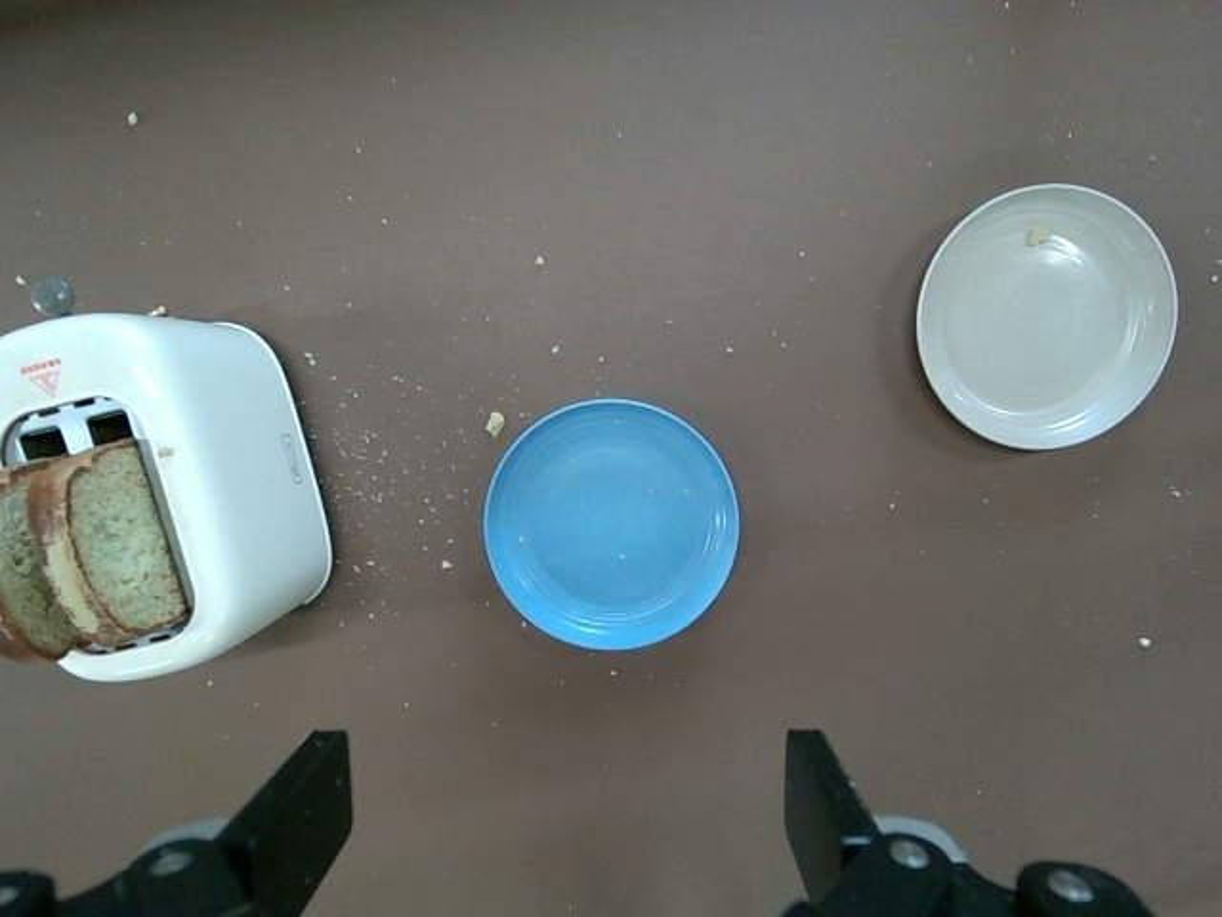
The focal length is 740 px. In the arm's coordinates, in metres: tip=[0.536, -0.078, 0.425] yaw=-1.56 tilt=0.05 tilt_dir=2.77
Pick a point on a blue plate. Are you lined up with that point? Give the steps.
Blue plate: pixel (613, 507)
Spot straight below the gripper: (615, 471)
Offset right in the picture: about -0.001 m
Offset up in the picture: about -0.029 m
Picture right, in the arm's axes = (cos(yaw), sin(yaw)) = (cos(-1.56), sin(-1.56)) = (0.011, -1.000)
Picture up, in the arm's axes = (-sin(yaw), cos(yaw)) = (1.000, 0.011)
Move = offset right * picture right + offset up * picture up = -0.001 * (0.011, -1.000) + (-0.029) * (1.000, 0.011) = (-0.029, 0.001) m
Goal = tip + move = (0.536, -0.078) + (-0.029, 0.001) = (0.507, -0.077) m
Length of the move = sqrt((-0.029)^2 + 0.001^2) = 0.029 m
Lined up (within 0.02 m)? 0.029 >= 0.02, so no
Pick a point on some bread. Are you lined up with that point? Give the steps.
Bread: pixel (35, 625)
Spot straight below the gripper: (615, 471)
Offset right in the picture: about -0.306 m
Offset up in the picture: about -0.049 m
Picture right, in the arm's axes = (cos(yaw), sin(yaw)) = (cos(-1.56), sin(-1.56)) = (0.011, -1.000)
Picture up, in the arm's axes = (-sin(yaw), cos(yaw)) = (1.000, 0.011)
Move = offset right * picture right + offset up * picture up = -0.306 * (0.011, -1.000) + (-0.049) * (1.000, 0.011) = (-0.052, 0.305) m
Goal = tip + move = (0.536, -0.078) + (-0.052, 0.305) = (0.484, 0.227) m
Length of the move = sqrt((-0.052)^2 + 0.305^2) = 0.309 m
Lined up (within 0.02 m)? 0.309 >= 0.02, so no
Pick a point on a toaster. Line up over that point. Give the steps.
Toaster: pixel (197, 390)
Spot straight below the gripper: (615, 471)
Offset right in the picture: about -0.253 m
Offset up in the picture: about 0.073 m
Picture right, in the arm's axes = (cos(yaw), sin(yaw)) = (cos(-1.56), sin(-1.56)) = (0.011, -1.000)
Picture up, in the arm's axes = (-sin(yaw), cos(yaw)) = (1.000, 0.011)
Move = offset right * picture right + offset up * picture up = -0.253 * (0.011, -1.000) + 0.073 * (1.000, 0.011) = (0.070, 0.254) m
Goal = tip + move = (0.536, -0.078) + (0.070, 0.254) = (0.606, 0.176) m
Length of the move = sqrt(0.070^2 + 0.254^2) = 0.263 m
Already lined up (within 0.02 m)? 0.263 >= 0.02, so no
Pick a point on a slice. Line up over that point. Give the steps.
Slice: pixel (96, 520)
Spot straight below the gripper: (615, 471)
Offset right in the picture: about -0.271 m
Offset up in the picture: about 0.007 m (as if seen from straight overhead; perspective puts the point's pixel below the landing spot)
Picture right, in the arm's axes = (cos(yaw), sin(yaw)) = (cos(-1.56), sin(-1.56)) = (0.011, -1.000)
Picture up, in the arm's axes = (-sin(yaw), cos(yaw)) = (1.000, 0.011)
Move = offset right * picture right + offset up * picture up = -0.271 * (0.011, -1.000) + 0.007 * (1.000, 0.011) = (0.004, 0.271) m
Goal = tip + move = (0.536, -0.078) + (0.004, 0.271) = (0.540, 0.193) m
Length of the move = sqrt(0.004^2 + 0.271^2) = 0.271 m
Already lined up (within 0.02 m)? 0.271 >= 0.02, so no
